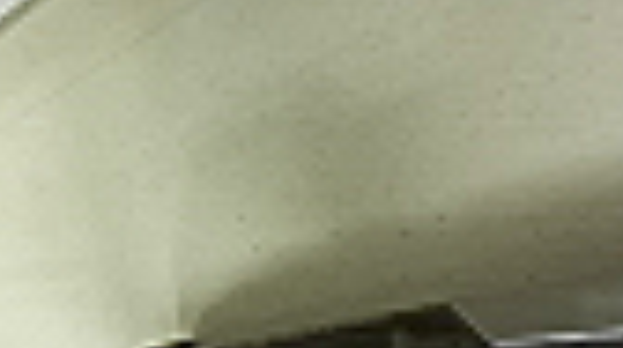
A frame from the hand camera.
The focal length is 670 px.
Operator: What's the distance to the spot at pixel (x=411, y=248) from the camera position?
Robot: 73.4 cm
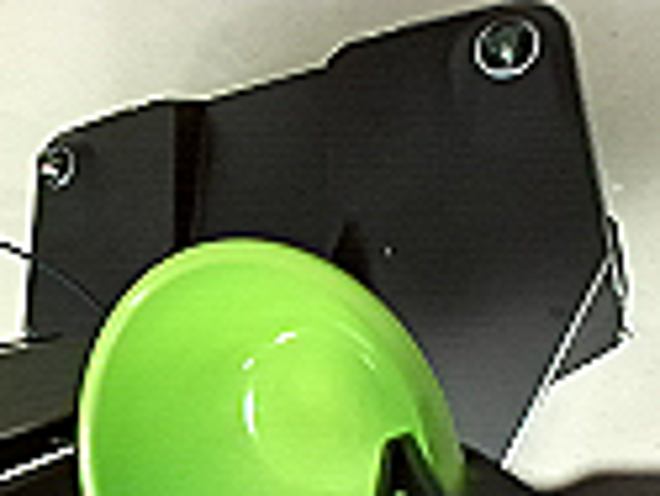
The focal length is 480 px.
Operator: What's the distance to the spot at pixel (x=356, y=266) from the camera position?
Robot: 43.4 cm
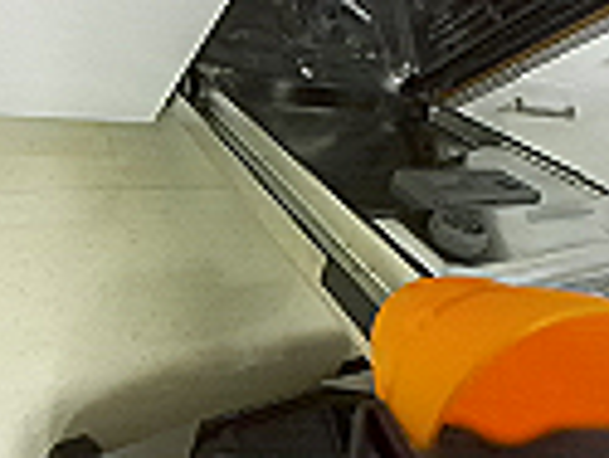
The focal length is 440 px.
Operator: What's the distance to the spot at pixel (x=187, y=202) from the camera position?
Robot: 92.2 cm
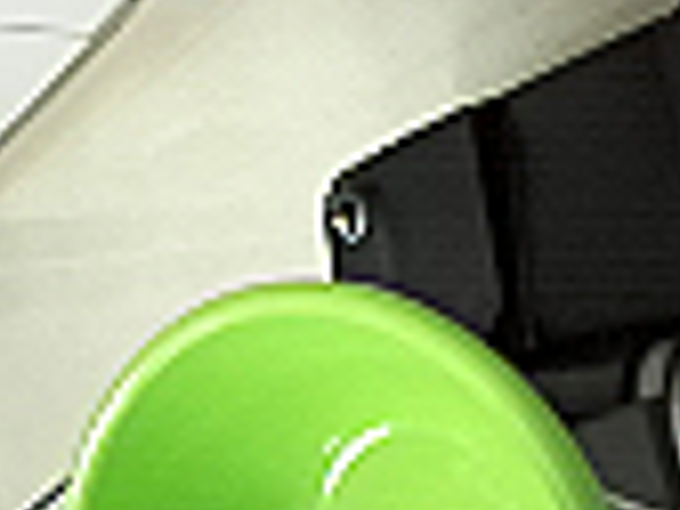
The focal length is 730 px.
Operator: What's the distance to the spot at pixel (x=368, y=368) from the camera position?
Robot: 15.9 cm
